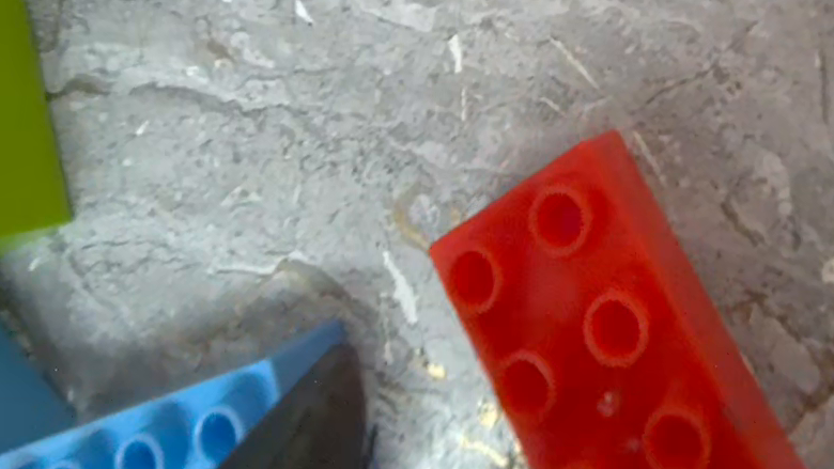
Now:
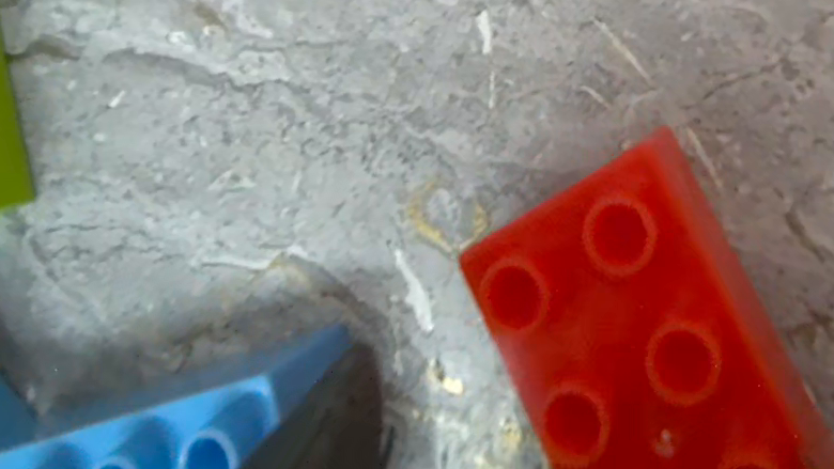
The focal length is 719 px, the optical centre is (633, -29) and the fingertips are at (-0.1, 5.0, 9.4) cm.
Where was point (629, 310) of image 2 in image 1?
[571, 286]
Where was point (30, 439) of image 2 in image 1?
[70, 427]
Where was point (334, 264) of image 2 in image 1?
[330, 266]
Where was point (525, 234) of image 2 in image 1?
[480, 223]
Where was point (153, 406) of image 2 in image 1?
[174, 392]
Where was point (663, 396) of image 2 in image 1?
[599, 359]
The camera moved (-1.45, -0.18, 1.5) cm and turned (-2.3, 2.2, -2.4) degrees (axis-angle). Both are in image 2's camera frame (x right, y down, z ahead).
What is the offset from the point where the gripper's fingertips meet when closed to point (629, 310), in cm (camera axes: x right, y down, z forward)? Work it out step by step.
Match in image 1: (571, 286)
Lens distortion: small
Corrected for the turn = (571, 286) rotated by (2.3, -2.2, 2.4) degrees = (532, 250)
Shift in x = 532 - 629 = -97 px
Pixels from centre = 532 - 633 = -101 px
Depth = (focal length * move right - pixels from centre * move ahead) / shift = (719 * (-1.45) - (-101) * 1.5) / (-97) = (-1042.55 - (-151.5)) / (-97) = -891.05 / (-97) = 9.2 cm
Right of the camera ≈ 0.0 cm
Down from the camera ≈ 4.1 cm
Offset = (right, down, depth) - fingertips = (0.0, 4.1, 9.2) - (-0.1, 5.0, 9.4) = (0.1, -0.9, -0.2) cm
Between the fingers? maybe
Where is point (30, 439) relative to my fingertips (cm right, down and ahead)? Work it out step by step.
Match in image 1: (70, 427)
Lens distortion: small
Corrected for the turn = (70, 427) rotated by (2.3, -2.2, 2.4) degrees = (20, 377)
Shift in y = 377 - 439 = -62 px
Pixels from centre = 377 - (-29) = 406 px
Depth = (focal length * move down - pixels from centre * move ahead) / shift = (719 * (-0.18) - 406 * 1.5) / (-62) = (-129.42 - 609) / (-62) = -738.42 / (-62) = 11.9 cm
Right of the camera ≈ -10.0 cm
Down from the camera ≈ 7.3 cm
Offset = (right, down, depth) - fingertips = (-10.0, 7.3, 11.9) - (-0.1, 5.0, 9.4) = (-9.9, 2.3, 2.5) cm
Between the fingers? no
